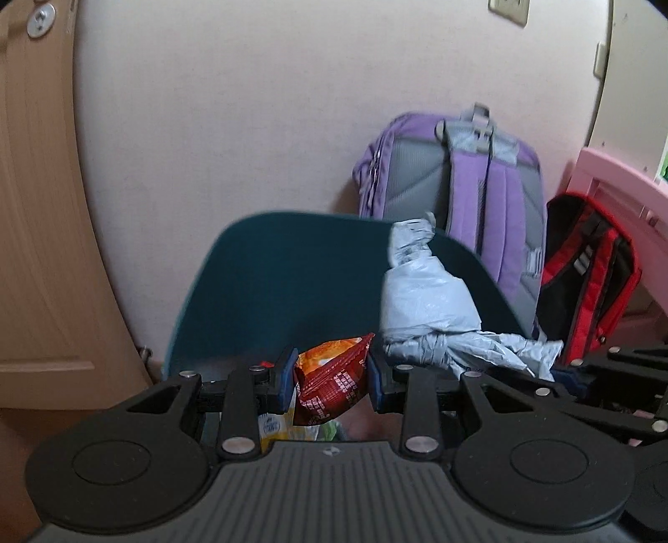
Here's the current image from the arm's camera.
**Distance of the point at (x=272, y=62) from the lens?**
368 mm

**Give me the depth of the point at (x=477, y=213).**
402 mm

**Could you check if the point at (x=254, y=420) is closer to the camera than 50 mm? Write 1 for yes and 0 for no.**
0

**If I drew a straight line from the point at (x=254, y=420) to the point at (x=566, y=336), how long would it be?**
551 mm

